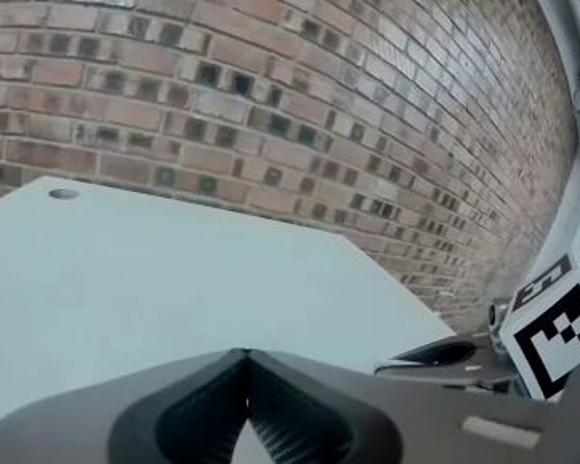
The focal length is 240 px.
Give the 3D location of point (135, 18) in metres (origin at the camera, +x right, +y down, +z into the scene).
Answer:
(-0.284, -0.433, 0.319)

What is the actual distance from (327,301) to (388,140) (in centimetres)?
54.5

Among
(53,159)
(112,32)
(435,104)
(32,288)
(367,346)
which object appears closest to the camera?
(32,288)

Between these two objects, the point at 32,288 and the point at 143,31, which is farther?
the point at 143,31

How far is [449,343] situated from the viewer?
8.12 inches

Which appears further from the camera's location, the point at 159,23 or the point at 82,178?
the point at 82,178

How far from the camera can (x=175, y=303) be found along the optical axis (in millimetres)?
229

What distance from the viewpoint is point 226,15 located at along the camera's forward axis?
1.278 ft

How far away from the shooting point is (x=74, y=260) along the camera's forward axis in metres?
0.208

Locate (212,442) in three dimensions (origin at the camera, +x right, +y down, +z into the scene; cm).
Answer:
(-2.6, 8.2, 7.2)

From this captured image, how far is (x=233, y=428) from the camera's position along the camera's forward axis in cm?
8.9

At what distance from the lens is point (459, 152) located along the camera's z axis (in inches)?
32.74

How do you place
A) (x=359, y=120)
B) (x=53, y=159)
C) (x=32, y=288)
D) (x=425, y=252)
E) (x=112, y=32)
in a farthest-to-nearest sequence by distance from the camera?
(x=425, y=252)
(x=359, y=120)
(x=53, y=159)
(x=112, y=32)
(x=32, y=288)

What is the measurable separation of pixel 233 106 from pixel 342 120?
28.2cm

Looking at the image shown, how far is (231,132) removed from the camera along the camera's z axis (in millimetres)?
502

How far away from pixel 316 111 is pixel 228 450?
0.623 meters

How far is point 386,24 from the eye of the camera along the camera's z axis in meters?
0.528

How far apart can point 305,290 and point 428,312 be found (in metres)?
0.274

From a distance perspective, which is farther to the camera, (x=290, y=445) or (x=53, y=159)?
(x=53, y=159)

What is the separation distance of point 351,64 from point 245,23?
0.277 meters

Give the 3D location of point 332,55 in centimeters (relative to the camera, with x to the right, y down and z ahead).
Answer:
(11.7, -42.4, 51.3)

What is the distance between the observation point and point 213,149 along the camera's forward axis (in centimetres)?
50.3

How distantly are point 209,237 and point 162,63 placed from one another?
0.373 metres
